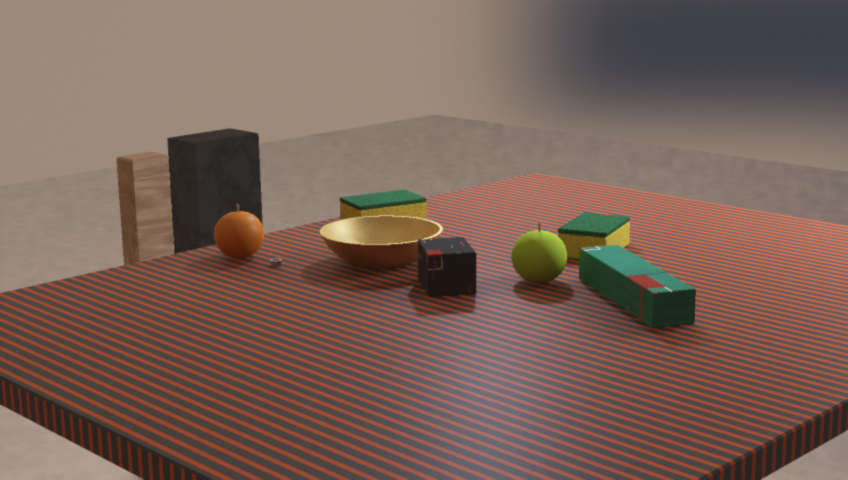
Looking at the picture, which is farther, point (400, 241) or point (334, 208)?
point (334, 208)

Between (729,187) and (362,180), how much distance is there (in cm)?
165.0

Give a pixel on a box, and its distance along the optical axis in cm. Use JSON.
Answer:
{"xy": [637, 286], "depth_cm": 133.4}

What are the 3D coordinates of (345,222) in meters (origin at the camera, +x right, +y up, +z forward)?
(-0.096, 0.021, 1.612)

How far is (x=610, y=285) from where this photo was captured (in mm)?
1400

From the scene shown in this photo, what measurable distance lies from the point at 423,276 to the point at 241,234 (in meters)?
0.251

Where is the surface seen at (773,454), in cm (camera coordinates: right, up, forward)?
(27.5, -16.9, 103.6)

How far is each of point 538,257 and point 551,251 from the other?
0.63 inches

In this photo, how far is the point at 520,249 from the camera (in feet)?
4.770

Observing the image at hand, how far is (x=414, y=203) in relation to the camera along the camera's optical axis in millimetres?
1756

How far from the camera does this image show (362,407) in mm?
1112

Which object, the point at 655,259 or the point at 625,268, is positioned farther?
the point at 655,259

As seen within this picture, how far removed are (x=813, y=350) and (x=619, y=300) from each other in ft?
0.719

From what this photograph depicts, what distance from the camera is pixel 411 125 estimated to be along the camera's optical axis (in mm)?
7575

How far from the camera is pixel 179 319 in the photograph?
4.460 ft

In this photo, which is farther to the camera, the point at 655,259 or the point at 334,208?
the point at 334,208

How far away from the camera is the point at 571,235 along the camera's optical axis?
156.6cm

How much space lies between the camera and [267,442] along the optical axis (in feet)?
3.418
